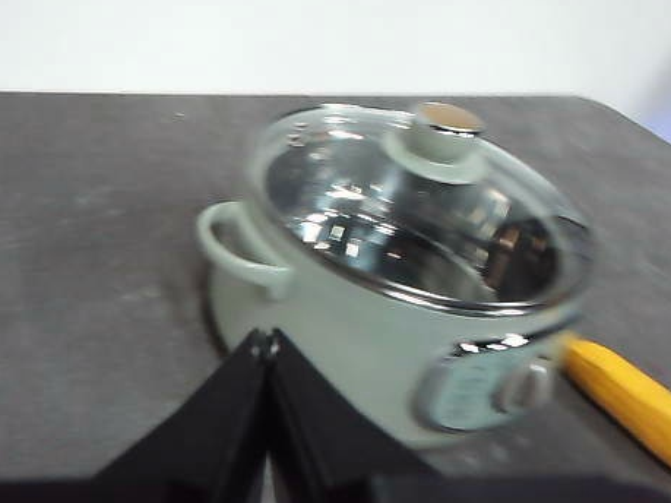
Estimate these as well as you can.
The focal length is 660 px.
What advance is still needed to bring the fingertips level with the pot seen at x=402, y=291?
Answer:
Still 202 mm.
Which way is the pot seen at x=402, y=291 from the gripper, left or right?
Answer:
Should be right.
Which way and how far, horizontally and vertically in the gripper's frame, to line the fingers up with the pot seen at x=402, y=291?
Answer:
Move the gripper 73 mm to the right and 89 mm down.
